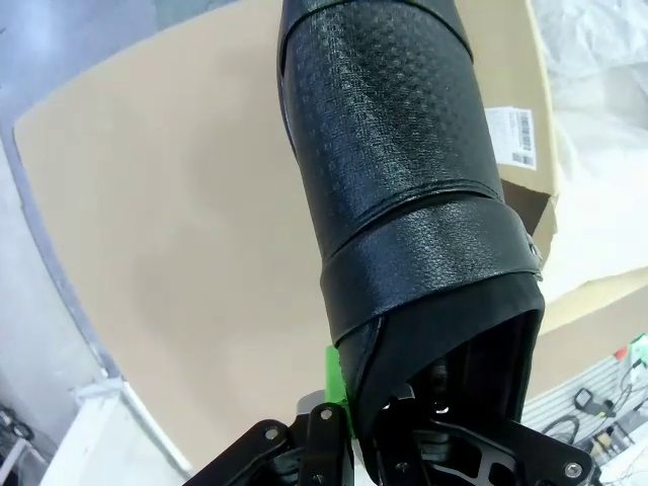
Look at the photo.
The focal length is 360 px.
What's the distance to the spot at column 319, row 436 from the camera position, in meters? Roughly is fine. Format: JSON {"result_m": 0.09}
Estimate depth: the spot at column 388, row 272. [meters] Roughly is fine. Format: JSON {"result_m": 0.09}
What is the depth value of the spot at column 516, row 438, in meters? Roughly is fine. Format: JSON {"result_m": 0.08}
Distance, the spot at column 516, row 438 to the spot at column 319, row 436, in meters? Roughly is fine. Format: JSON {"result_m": 0.05}
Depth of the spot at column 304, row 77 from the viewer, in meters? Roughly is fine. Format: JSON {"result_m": 0.11}
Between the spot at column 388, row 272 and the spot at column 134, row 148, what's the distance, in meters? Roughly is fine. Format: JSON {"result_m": 0.31}
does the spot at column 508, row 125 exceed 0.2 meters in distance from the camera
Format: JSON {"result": true}
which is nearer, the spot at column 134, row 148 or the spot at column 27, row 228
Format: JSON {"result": "spot at column 134, row 148"}
